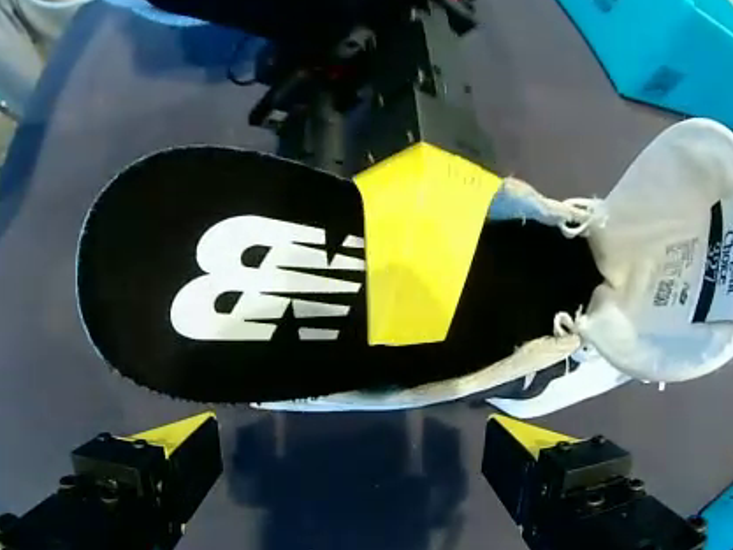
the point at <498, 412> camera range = 0.20 metres
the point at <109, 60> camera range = 0.27 metres
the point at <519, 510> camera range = 0.08 metres
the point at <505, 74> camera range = 0.27 metres
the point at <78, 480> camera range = 0.05 metres
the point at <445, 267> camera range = 0.08 metres
